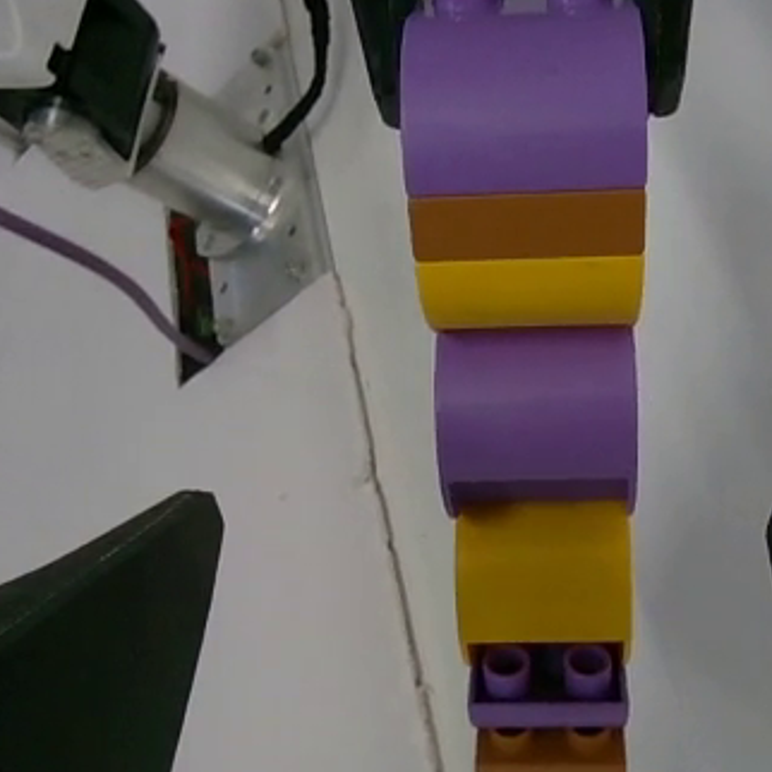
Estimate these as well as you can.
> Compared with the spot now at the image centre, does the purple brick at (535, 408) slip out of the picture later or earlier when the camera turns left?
Earlier
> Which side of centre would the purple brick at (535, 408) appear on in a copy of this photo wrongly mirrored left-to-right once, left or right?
Left
